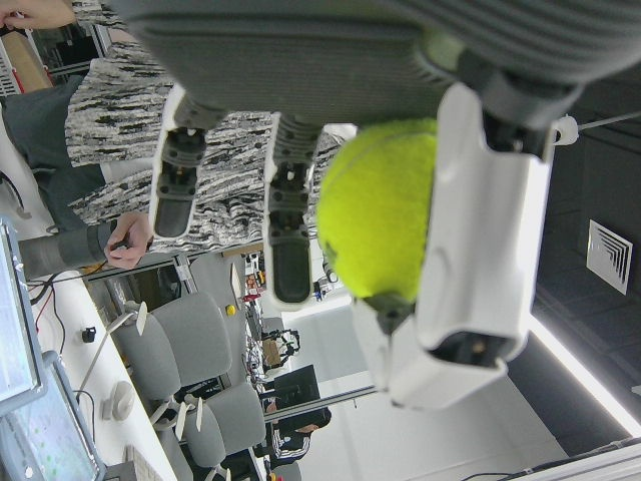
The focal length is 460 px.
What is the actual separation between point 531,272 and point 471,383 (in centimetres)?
2.4

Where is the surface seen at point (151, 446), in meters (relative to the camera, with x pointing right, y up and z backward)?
(-0.461, -0.562, -1.251)

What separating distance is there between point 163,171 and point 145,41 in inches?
4.51

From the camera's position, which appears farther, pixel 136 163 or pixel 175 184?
pixel 136 163

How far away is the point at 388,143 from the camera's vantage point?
10.3 cm

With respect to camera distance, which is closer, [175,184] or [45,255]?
[175,184]

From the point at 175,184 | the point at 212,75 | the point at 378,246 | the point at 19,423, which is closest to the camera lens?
the point at 212,75

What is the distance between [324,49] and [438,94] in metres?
0.028

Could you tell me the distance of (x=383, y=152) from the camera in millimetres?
104

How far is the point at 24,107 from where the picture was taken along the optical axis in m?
0.983

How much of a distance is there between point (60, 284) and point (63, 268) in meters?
0.148

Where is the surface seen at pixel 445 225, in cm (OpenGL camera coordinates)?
(2.0, 0.2, -7.6)

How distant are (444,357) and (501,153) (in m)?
0.035

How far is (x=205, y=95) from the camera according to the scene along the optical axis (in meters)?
0.095

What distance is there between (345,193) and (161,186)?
0.367ft

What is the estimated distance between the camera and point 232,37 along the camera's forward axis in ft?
0.259

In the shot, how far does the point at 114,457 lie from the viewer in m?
1.045

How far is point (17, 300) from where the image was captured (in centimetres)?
67.8

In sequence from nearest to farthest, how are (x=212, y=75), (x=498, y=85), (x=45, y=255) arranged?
1. (x=498, y=85)
2. (x=212, y=75)
3. (x=45, y=255)

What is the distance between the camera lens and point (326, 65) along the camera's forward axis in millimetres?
85

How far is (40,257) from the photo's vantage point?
84.1 centimetres

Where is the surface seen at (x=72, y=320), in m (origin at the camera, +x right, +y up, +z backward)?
(-0.543, -0.178, -1.007)
